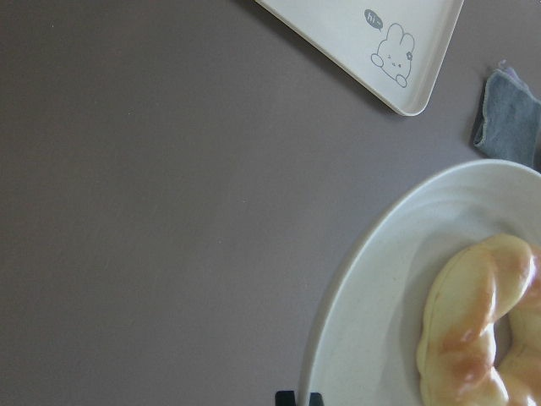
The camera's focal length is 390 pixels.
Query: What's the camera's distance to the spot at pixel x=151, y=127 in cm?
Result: 32.4 cm
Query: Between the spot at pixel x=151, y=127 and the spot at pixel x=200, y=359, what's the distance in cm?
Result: 20.6 cm
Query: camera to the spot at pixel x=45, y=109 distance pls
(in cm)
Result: 28.8 cm
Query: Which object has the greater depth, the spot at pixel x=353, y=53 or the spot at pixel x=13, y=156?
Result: The spot at pixel x=353, y=53
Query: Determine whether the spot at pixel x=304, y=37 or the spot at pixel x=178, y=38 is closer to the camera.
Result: The spot at pixel x=178, y=38
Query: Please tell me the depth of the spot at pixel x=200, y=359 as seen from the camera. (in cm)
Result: 34.8 cm
